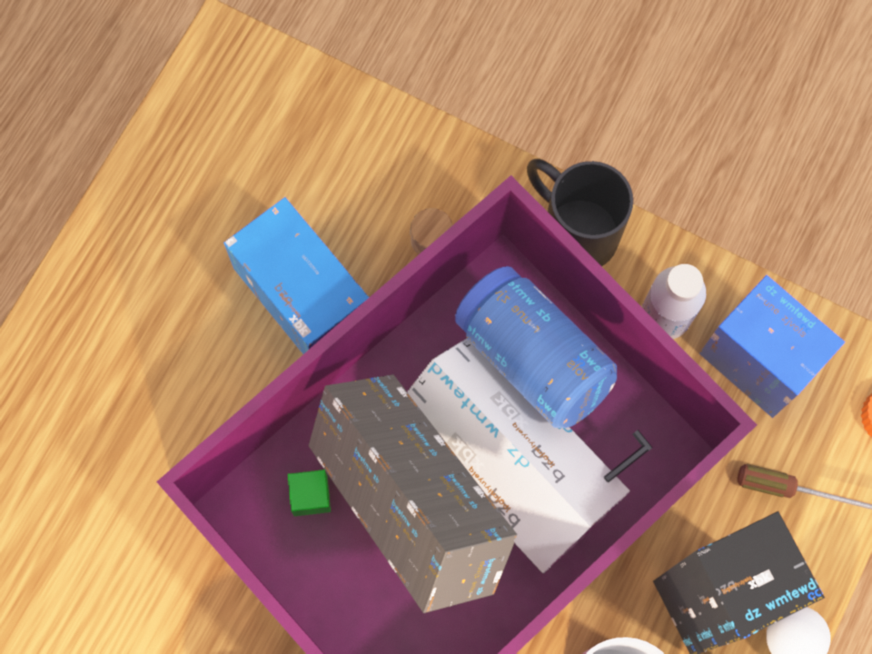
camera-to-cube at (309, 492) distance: 4.3 feet
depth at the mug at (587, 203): 4.7 feet
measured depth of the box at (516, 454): 4.2 feet
